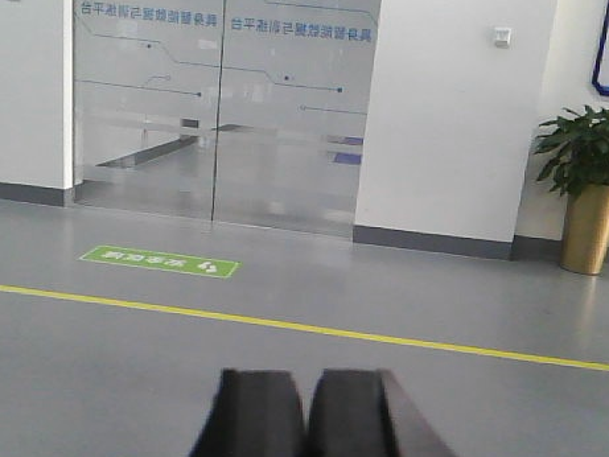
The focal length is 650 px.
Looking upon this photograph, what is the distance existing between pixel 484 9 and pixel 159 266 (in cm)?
218.5

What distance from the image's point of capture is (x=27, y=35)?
12.638ft

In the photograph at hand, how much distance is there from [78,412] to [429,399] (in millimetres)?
1053

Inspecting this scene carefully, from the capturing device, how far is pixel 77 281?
2.80m

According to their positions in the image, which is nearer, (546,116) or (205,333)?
(205,333)

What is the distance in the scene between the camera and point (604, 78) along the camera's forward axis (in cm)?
377.6

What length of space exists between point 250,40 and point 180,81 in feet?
1.58

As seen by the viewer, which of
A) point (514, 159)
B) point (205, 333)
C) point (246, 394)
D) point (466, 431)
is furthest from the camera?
point (514, 159)

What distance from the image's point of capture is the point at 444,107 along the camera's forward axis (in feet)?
12.05

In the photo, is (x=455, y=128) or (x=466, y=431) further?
(x=455, y=128)

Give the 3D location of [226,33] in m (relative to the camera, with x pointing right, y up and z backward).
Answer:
(-0.444, 1.116, -3.775)

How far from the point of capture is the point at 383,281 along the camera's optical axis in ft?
10.43

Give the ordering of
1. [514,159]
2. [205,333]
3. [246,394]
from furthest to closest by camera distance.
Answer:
[514,159] > [205,333] > [246,394]

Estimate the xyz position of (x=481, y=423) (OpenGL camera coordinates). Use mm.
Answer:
(529, -583, -1944)

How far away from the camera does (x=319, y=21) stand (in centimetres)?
369.5

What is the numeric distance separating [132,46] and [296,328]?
7.236 feet

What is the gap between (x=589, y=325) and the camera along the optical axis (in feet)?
9.40

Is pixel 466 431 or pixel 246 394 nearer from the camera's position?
pixel 246 394

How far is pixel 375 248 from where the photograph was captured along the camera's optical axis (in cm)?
375.6

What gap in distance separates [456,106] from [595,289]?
48.29 inches

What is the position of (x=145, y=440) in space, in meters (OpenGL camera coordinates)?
(-0.413, -0.555, -1.704)

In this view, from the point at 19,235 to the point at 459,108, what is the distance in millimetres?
2449

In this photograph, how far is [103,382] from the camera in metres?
1.98
